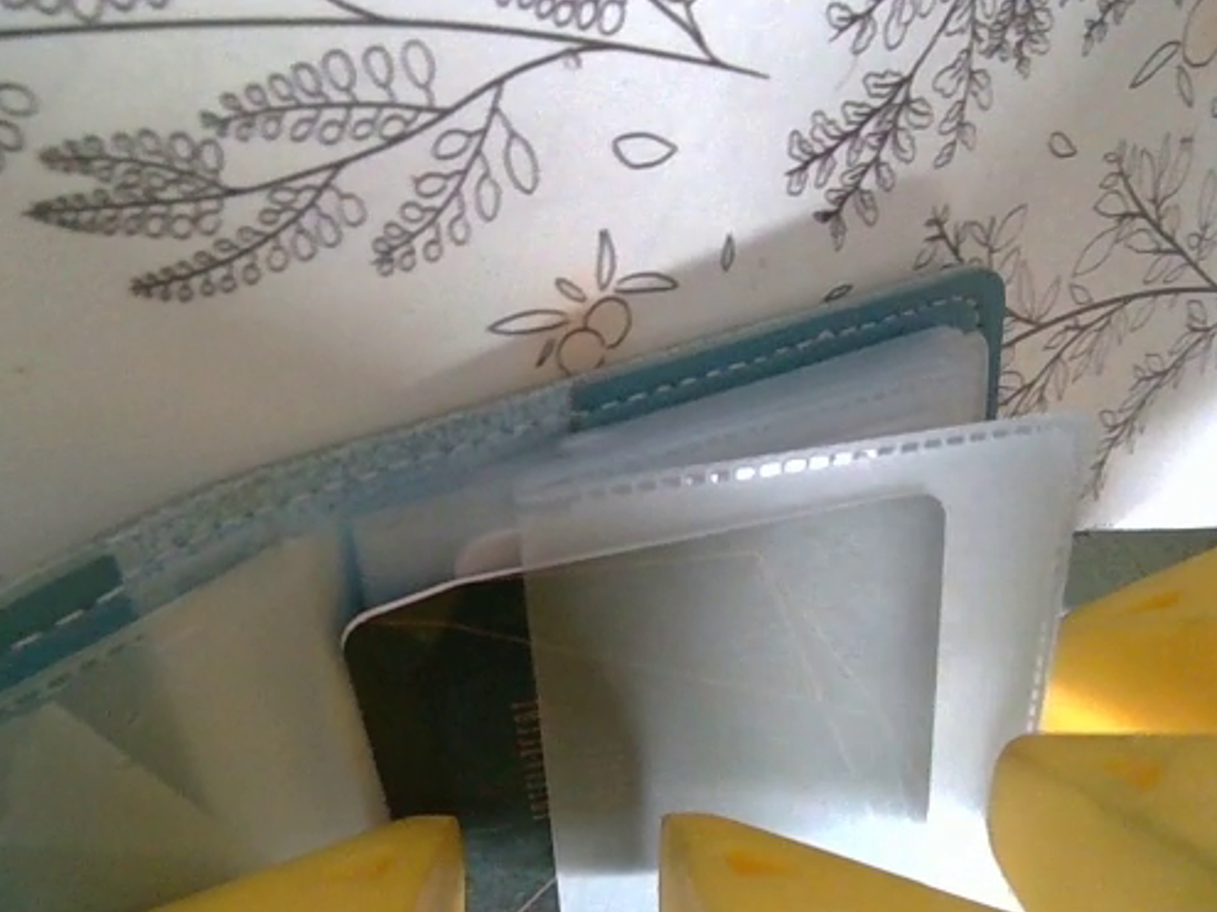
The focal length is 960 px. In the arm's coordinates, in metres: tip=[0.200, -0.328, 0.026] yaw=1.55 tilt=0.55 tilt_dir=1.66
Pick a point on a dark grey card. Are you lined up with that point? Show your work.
Dark grey card: at (448, 714)
Spot straight below the gripper: (557, 852)
Gap right in the image ~ -0.009 m
Gap up in the image ~ 0.018 m
Image right, in the arm's axes = (cos(yaw), sin(yaw)) = (cos(1.55), sin(1.55)) = (0.021, 1.000)
Image up, in the arm's axes = (-sin(yaw), cos(yaw)) = (-1.000, 0.021)
Move = gap right * image right + gap up * image up = -0.009 * (0.021, 1.000) + 0.018 * (-1.000, 0.021) = (-0.018, -0.009) m
Target = tip + move = (0.200, -0.328) + (-0.018, -0.009) = (0.182, -0.337) m
Distance to move = sqrt((-0.018)**2 + (-0.009)**2) = 0.02012 m
Lined up (within 0.02 m)? 0.02012 >= 0.02, so no
